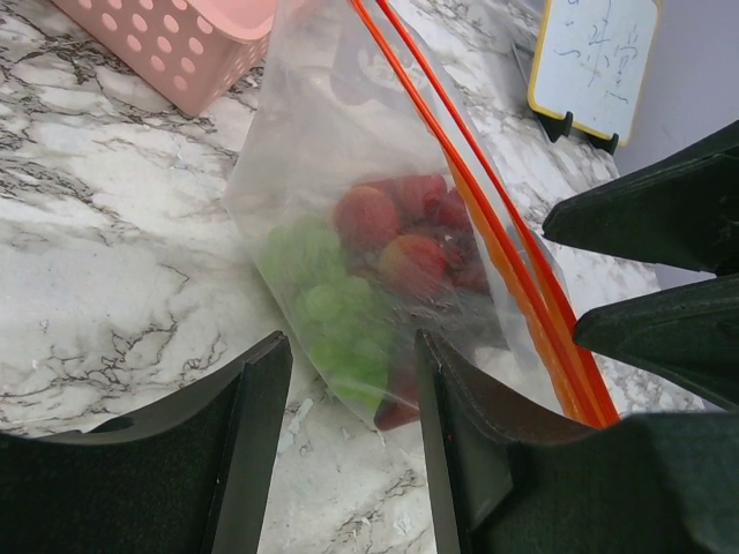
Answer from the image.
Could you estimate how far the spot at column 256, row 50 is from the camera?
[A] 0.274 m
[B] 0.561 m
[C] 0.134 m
A
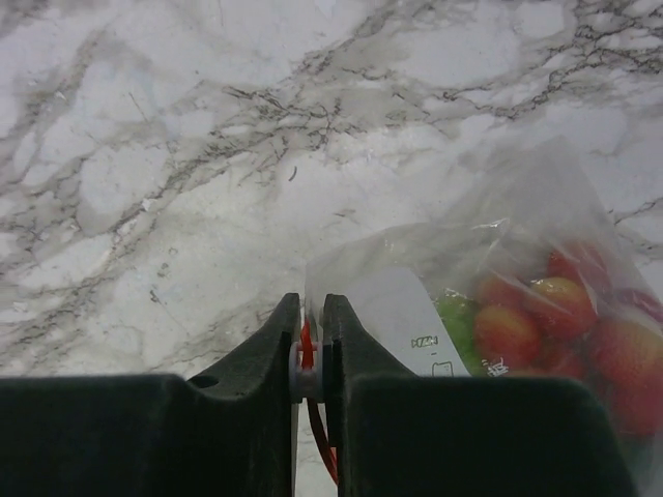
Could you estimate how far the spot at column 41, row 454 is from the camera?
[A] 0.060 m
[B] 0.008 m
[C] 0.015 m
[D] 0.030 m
D
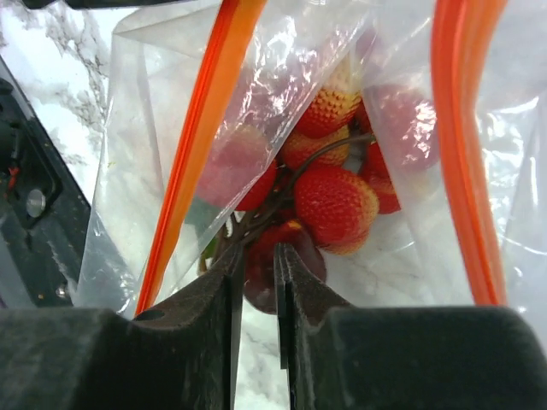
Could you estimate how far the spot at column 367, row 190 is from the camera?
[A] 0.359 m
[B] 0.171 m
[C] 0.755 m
B
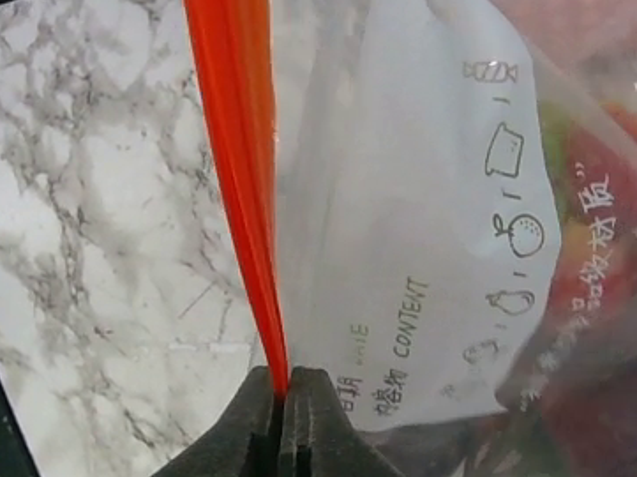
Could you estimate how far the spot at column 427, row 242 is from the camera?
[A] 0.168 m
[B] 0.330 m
A
